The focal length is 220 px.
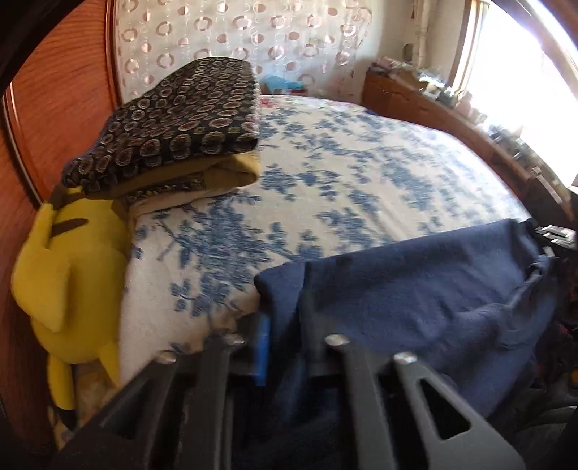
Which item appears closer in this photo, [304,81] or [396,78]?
[396,78]

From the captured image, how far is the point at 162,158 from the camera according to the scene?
0.447 feet

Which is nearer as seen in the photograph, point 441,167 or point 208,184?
point 208,184

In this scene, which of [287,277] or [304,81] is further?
[304,81]

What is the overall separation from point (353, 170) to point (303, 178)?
67mm

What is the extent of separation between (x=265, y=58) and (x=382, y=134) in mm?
1811

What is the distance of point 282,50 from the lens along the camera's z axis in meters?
1.41

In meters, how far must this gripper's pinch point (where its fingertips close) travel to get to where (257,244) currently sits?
0.05

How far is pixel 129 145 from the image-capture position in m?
0.13

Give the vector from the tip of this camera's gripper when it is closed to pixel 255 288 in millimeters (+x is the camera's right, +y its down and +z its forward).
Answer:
(-20, -4, 9)

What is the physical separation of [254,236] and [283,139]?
0.17m

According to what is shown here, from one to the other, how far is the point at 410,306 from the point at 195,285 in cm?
14.6

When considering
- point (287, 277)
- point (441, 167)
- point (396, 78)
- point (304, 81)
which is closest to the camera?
point (287, 277)

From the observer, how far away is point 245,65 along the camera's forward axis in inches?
10.82

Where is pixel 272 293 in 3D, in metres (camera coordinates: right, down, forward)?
(-0.008, 0.030, 0.121)

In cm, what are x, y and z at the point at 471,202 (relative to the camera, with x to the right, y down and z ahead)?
(27.5, -5.6, 24.4)

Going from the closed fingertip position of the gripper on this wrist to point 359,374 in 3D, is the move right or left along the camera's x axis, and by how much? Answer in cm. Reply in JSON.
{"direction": "right", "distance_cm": 2.3}

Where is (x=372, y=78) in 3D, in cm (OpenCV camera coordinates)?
(83.6, -159.5, 164.9)

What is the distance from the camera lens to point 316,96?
1804 millimetres

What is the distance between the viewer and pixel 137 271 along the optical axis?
0.13 metres

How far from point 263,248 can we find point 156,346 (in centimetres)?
10.1

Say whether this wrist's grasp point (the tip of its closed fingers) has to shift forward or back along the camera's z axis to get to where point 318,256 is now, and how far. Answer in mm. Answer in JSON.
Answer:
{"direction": "forward", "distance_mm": 29}

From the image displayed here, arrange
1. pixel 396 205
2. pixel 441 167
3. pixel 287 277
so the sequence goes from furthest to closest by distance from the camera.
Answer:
pixel 441 167 > pixel 396 205 > pixel 287 277

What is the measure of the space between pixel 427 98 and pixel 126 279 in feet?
6.33

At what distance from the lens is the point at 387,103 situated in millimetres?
1610

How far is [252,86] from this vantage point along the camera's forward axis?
0.20 meters

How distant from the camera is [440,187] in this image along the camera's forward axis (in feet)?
0.82
